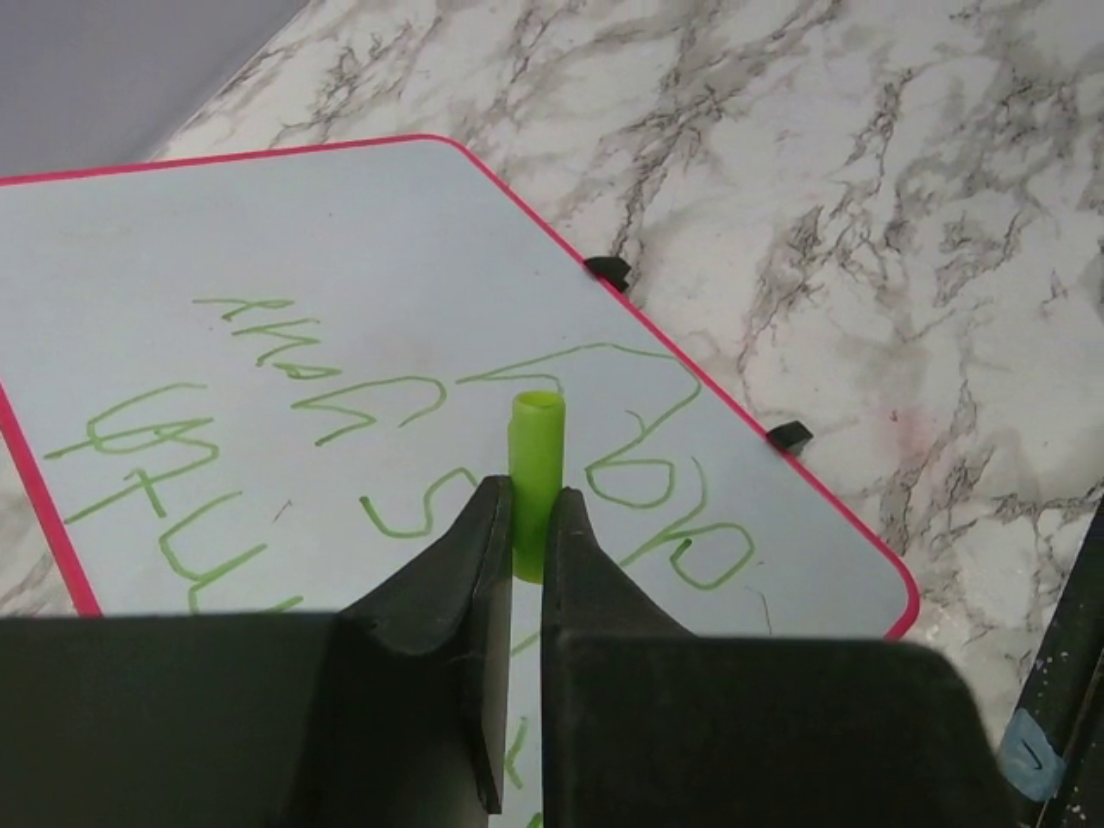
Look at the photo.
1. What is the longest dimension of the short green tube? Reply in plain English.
Probably 4.2 cm.
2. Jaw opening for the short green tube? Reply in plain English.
I'd put it at 1.0 cm.
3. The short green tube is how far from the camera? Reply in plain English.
Depth: 13.5 cm.
